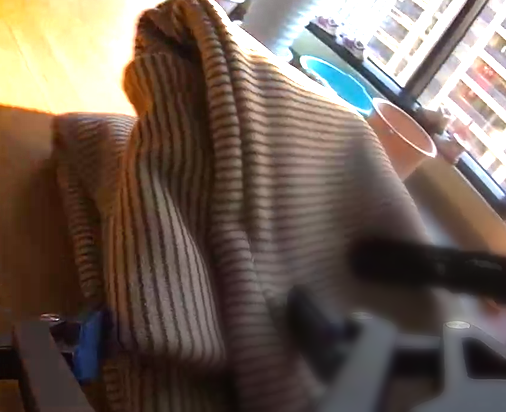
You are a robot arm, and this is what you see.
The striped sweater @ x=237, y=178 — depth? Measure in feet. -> Roughly 0.5 feet
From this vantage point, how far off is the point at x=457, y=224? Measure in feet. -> Roughly 5.9 feet
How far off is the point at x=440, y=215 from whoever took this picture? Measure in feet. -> Roughly 5.9 feet
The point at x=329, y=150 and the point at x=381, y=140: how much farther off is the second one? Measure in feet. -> Roughly 4.1 feet
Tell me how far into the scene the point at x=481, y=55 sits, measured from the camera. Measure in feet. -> Roughly 5.5 feet
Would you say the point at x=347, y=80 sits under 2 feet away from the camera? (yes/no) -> No
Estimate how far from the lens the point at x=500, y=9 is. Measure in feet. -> Roughly 5.0 feet
